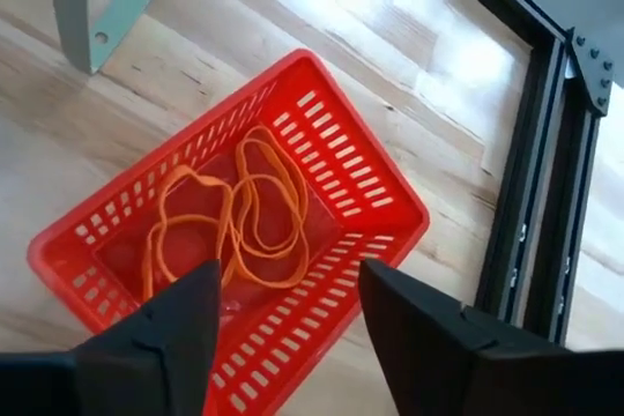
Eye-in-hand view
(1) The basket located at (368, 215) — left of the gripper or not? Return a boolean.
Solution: False
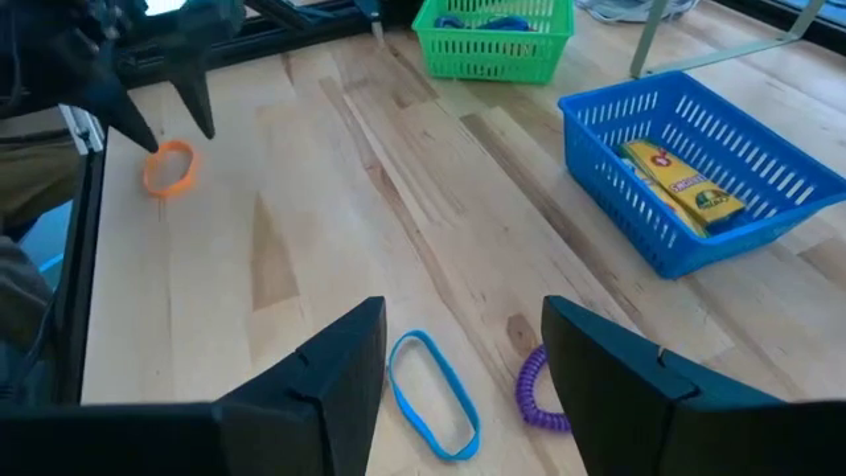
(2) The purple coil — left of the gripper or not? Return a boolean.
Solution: False
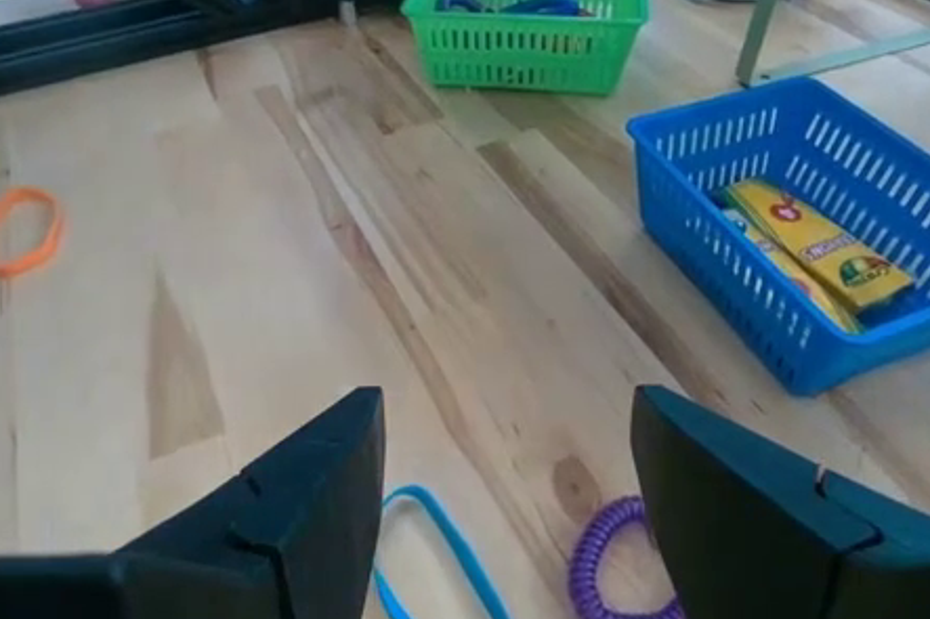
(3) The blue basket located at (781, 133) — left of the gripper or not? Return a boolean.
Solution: False
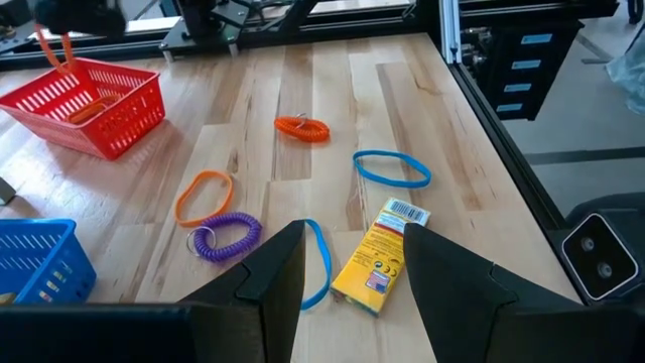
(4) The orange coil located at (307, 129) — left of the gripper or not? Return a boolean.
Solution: True
